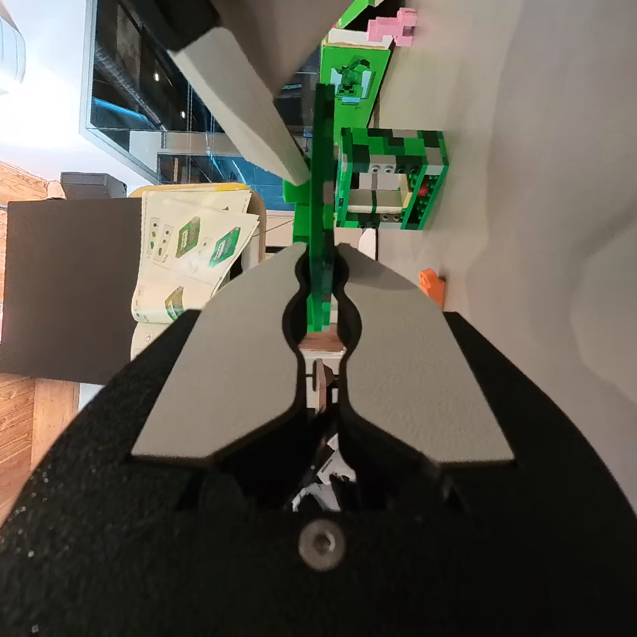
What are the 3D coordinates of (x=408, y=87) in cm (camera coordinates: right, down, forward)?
(8.0, -20.7, 32.3)

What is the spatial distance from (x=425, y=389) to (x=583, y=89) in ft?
0.361

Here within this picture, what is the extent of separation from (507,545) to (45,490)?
0.066 metres

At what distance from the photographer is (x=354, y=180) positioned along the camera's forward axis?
0.296 meters

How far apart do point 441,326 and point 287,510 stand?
54 millimetres

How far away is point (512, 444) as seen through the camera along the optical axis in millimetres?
69

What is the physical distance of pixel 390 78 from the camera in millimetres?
402

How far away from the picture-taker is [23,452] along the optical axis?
3.841 meters

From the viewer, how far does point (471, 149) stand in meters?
0.194

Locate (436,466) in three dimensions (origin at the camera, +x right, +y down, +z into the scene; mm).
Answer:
(19, 23, 66)

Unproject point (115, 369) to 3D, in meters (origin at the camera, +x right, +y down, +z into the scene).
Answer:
(-0.304, 0.070, 0.595)

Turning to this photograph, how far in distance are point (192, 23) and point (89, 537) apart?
102 mm

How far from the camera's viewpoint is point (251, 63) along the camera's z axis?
0.098 meters

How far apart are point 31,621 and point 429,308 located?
85mm

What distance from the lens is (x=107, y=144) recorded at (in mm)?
2882

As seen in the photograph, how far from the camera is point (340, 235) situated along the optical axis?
3.421 m

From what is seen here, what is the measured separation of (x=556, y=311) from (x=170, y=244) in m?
0.515

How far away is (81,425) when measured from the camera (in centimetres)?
7.1
